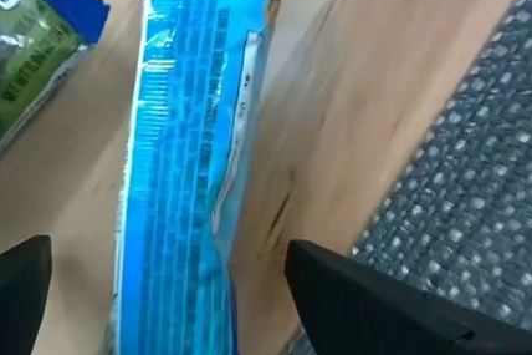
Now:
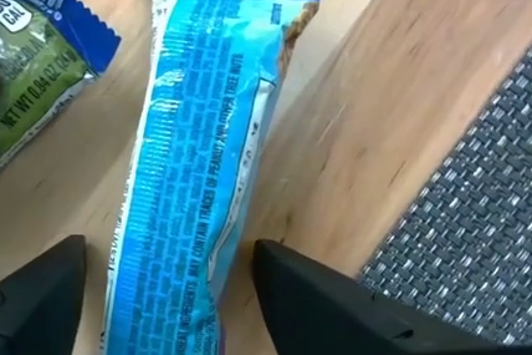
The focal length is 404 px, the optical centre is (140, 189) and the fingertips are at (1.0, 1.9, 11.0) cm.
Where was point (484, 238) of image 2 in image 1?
[495, 179]
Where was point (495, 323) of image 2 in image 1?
[513, 263]
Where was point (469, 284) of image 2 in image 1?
[482, 226]
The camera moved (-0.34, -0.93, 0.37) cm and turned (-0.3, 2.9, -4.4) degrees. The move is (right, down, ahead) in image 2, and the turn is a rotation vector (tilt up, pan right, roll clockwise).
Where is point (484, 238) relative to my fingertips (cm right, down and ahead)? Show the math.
In image 1: (495, 179)
Lens distortion: small
Corrected for the turn = (495, 179) rotated by (0.3, -2.9, 4.4) degrees = (460, 203)
Disparity in y = 203 - 238 = -35 px
Pixels from centre = 203 - 189 = 14 px
Depth = (focal length × move down - pixels from centre × move ahead) / disparity = (404 × (-0.93) - 14 × 0.37) / (-35) = (-375.72 - 5.18) / (-35) = -380.9 / (-35) = 10.9 cm
Right of the camera = (x - centre x) × depth / focal length = (484 - 140) × 10.9 / 404 = 9.3 cm
Down from the camera = (y - centre y) × depth / focal length = (238 - 189) × 10.9 / 404 = 1.3 cm
Offset = (right, down, depth) - fingertips = (9.3, 1.3, 10.9) - (1.0, 1.9, 11.0) = (8.3, -0.6, -0.1) cm
If I closed now, would that point be between the fingertips? no
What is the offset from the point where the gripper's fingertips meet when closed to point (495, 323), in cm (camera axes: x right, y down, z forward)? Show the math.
In image 1: (513, 263)
Lens distortion: small
Corrected for the turn = (513, 263) rotated by (0.3, -2.9, 4.4) degrees = (470, 284)
Disparity in y = 284 - 323 = -39 px
Pixels from centre = 284 - 189 = 95 px
Depth = (focal length × move down - pixels from centre × move ahead) / disparity = (404 × (-0.93) - 95 × 0.37) / (-39) = (-375.72 - 35.15) / (-39) = -410.87 / (-39) = 10.5 cm
Right of the camera = (x - centre x) × depth / focal length = (495 - 140) × 10.5 / 404 = 9.2 cm
Down from the camera = (y - centre y) × depth / focal length = (323 - 189) × 10.5 / 404 = 3.5 cm
Offset = (right, down, depth) - fingertips = (9.2, 3.5, 10.5) - (1.0, 1.9, 11.0) = (8.2, 1.6, -0.5) cm
If I closed now, would that point be between the fingertips? no
